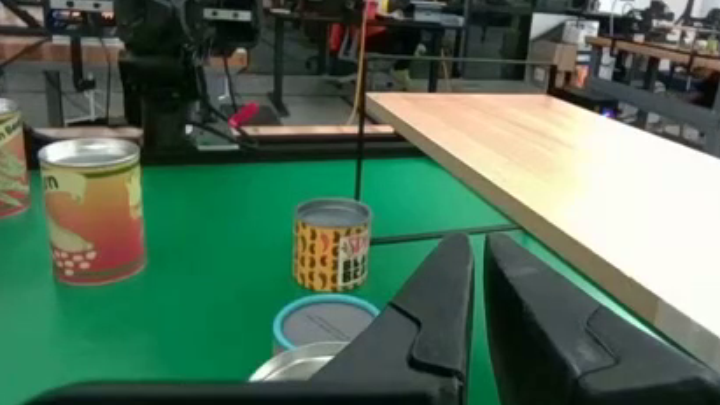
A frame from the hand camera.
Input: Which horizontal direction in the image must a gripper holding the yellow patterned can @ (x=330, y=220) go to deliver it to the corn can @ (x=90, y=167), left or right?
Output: Left.
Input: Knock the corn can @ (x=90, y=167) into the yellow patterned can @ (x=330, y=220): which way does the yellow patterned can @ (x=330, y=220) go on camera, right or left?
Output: Right.
